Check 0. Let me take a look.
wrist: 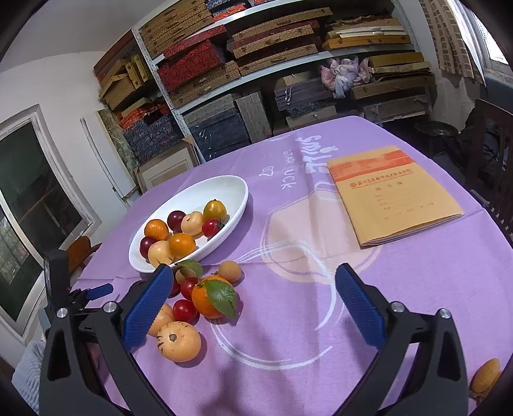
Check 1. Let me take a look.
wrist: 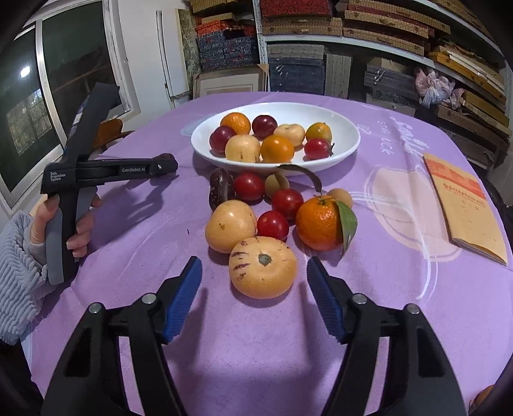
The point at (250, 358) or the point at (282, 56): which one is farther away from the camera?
point at (282, 56)

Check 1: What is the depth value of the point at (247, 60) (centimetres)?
118.2

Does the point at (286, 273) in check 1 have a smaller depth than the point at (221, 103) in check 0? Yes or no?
Yes.

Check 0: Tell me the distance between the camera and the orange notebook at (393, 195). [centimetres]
21.4

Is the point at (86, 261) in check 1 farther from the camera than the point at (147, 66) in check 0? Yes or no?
No.

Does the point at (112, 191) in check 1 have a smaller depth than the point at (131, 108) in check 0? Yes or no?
Yes.

